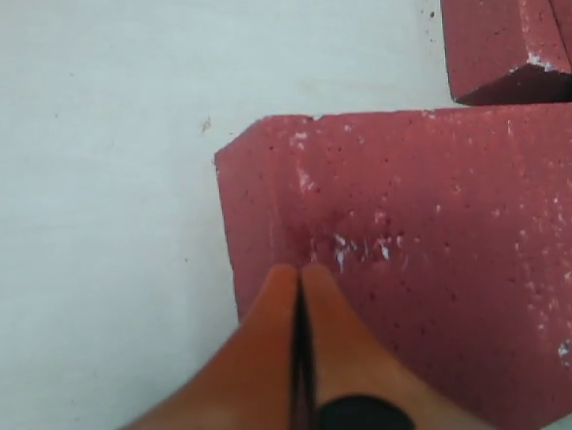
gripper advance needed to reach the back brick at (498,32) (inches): 5
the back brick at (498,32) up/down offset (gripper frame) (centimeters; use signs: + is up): 5
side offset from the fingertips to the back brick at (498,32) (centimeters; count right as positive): 10
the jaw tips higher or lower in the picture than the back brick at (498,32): lower
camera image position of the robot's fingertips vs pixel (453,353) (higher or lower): higher
